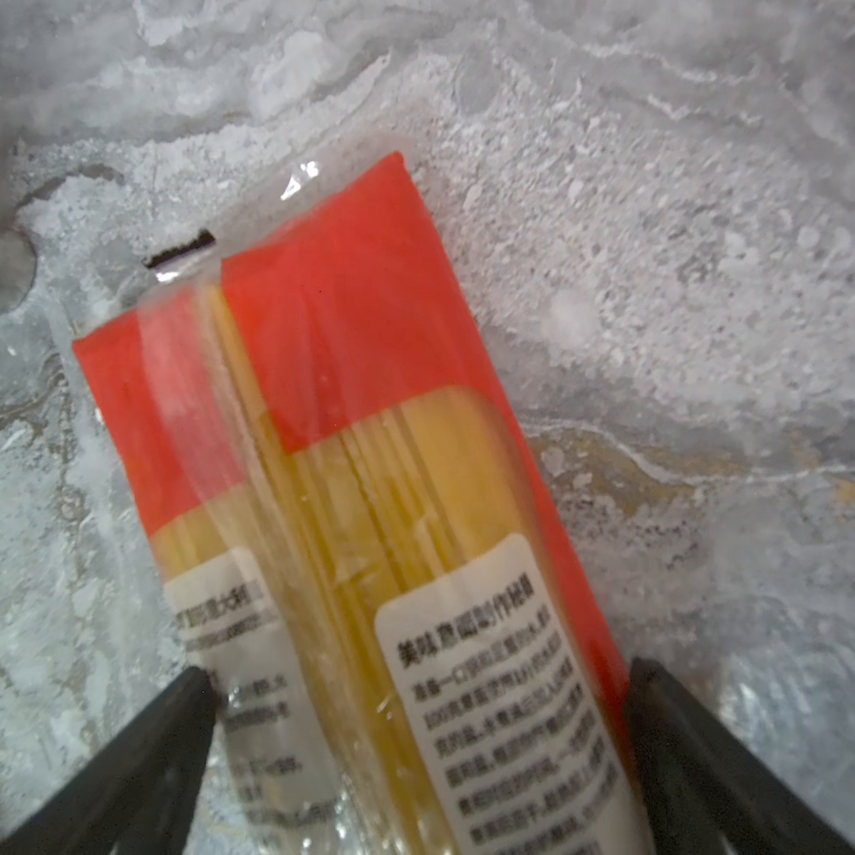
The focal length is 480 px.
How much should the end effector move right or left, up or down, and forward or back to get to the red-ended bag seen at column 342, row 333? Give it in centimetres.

left: 1; up: 6; forward: 2

